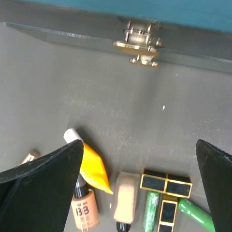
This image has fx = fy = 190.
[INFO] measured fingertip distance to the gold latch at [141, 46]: 7.8 cm.
